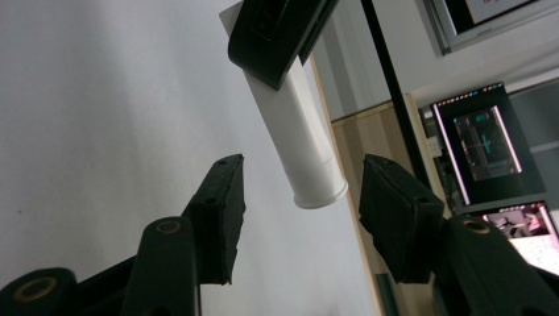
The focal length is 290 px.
Question: Estimate how far from the lens the surface at (533, 115) is.
Answer: roughly 1.583 m

Question: what is distance of the surface at (141, 141) to the camera
Answer: roughly 0.159 m

Question: How far away from the viewer does the surface at (338, 144) sit?
Answer: roughly 1.501 m

